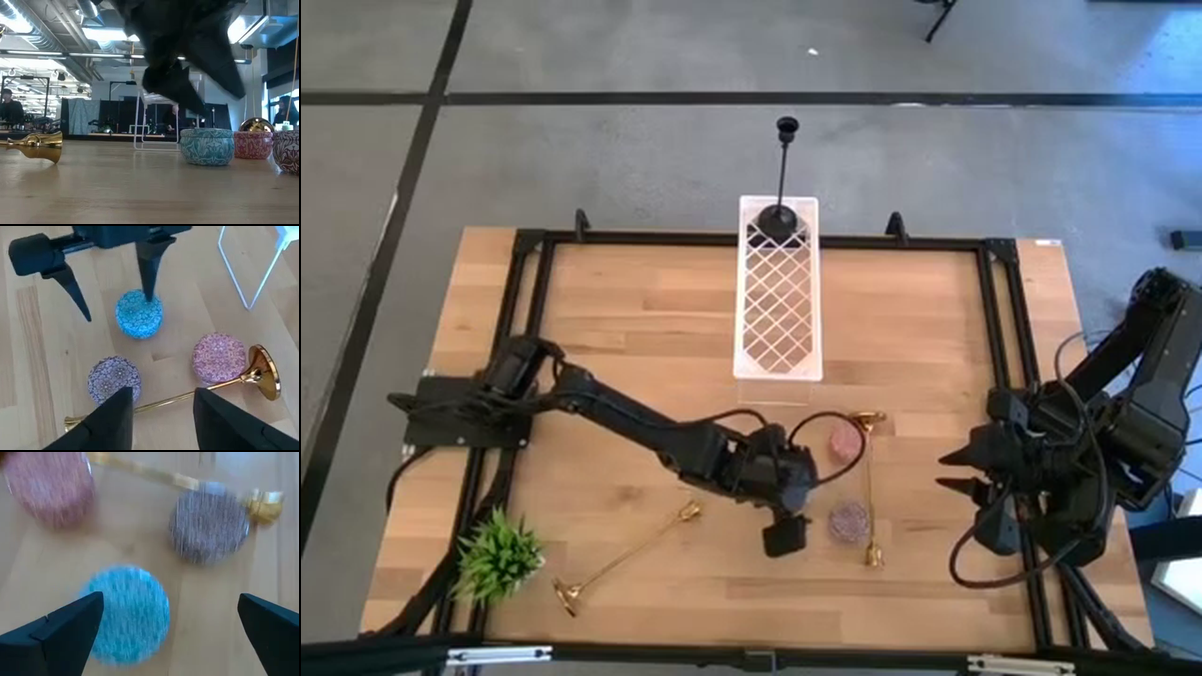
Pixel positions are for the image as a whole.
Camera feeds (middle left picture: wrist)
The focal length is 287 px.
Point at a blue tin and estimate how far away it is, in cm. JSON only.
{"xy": [140, 313], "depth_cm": 36.8}
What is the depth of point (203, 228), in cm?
46.4
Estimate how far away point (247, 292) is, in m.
0.414
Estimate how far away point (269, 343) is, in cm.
38.2
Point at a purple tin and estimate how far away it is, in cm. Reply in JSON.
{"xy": [115, 378], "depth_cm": 33.9}
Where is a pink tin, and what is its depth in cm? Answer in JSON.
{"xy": [219, 357], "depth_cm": 33.9}
